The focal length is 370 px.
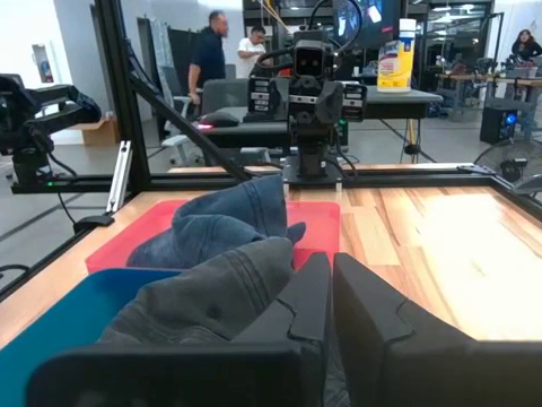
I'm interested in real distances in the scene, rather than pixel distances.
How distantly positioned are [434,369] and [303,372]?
21 mm

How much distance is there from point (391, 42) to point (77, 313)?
3.237 feet

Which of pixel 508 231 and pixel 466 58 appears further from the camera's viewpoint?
pixel 466 58

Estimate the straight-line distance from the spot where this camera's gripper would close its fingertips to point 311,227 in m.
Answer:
0.425

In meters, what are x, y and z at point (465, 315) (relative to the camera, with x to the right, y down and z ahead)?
(0.203, 0.117, 0.365)

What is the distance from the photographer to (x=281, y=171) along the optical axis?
0.851m

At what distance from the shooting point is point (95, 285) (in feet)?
1.143

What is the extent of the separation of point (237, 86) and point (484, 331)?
6.296 ft

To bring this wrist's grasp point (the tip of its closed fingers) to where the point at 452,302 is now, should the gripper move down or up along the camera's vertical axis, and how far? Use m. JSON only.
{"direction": "down", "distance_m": 0.090}

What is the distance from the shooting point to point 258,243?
27.9 cm

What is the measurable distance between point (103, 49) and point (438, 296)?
0.706 m

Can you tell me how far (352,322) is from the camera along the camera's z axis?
7.9cm

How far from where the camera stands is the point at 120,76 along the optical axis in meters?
0.717

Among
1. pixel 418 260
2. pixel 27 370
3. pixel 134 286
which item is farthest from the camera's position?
pixel 418 260

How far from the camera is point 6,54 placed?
423.0cm

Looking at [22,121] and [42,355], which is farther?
[22,121]

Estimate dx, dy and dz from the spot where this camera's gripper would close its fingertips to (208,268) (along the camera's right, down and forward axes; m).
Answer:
(-0.062, 0.027, 0.154)

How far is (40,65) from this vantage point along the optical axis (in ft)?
14.528

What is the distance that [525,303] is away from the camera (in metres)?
0.376

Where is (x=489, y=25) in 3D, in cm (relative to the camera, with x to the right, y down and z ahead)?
(272.2, -221.6, 433.1)

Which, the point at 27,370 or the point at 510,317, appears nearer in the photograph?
the point at 27,370

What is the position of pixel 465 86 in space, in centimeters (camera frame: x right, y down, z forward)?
(260.6, -156.3, 468.7)

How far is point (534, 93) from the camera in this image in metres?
3.797

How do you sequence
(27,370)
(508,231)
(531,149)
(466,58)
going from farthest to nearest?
(466,58)
(531,149)
(508,231)
(27,370)

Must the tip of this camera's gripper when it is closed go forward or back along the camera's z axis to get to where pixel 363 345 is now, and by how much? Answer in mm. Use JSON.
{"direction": "back", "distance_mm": 35}

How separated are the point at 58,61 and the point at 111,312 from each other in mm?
5109

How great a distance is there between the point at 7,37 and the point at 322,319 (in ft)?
17.576
